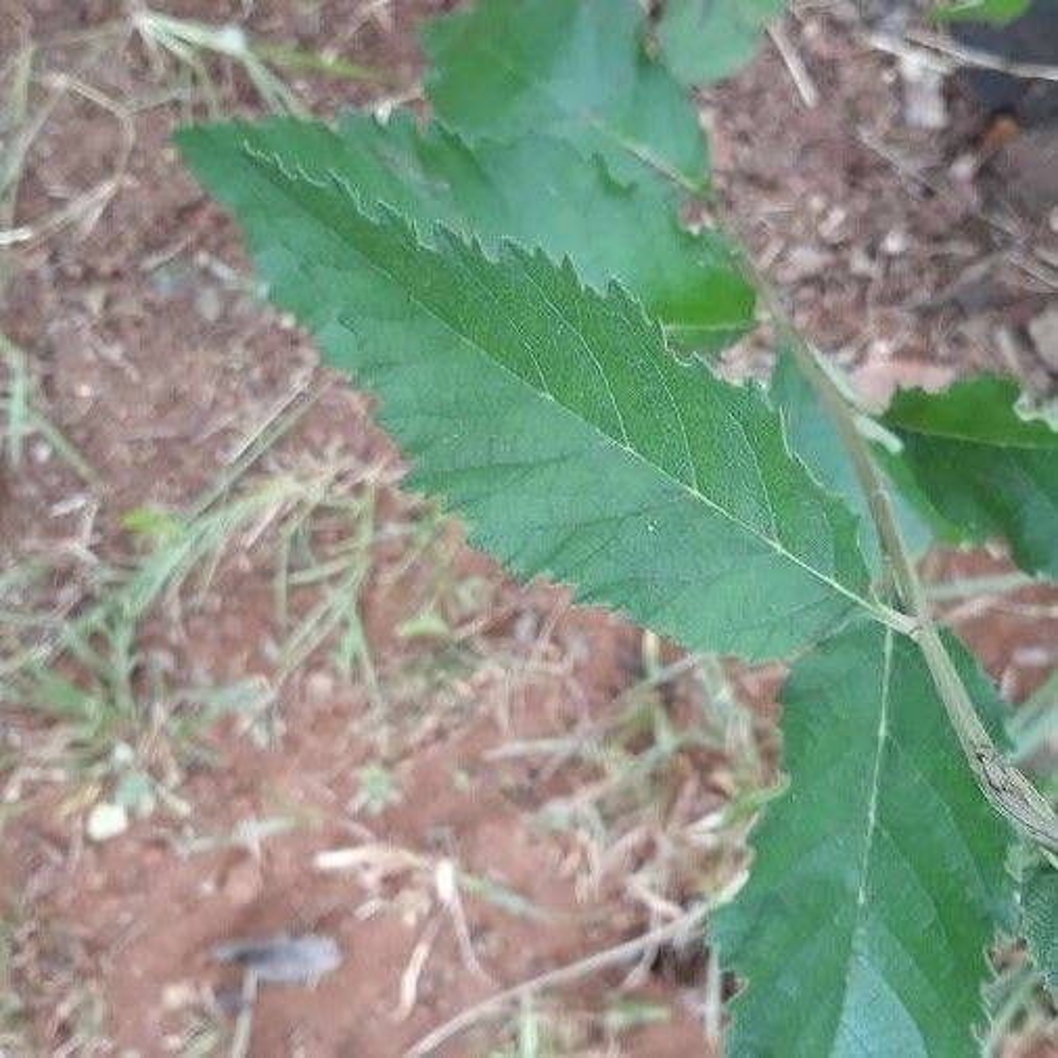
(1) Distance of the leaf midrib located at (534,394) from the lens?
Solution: Approx. 11.6 in.
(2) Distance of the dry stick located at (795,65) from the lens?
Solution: Approx. 22.1 in.
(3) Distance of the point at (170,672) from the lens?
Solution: Approx. 22.3 in.
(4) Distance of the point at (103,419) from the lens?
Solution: Approx. 22.7 in.
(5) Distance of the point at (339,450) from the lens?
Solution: Approx. 22.5 in.
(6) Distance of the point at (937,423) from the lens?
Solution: Approx. 14.4 in.
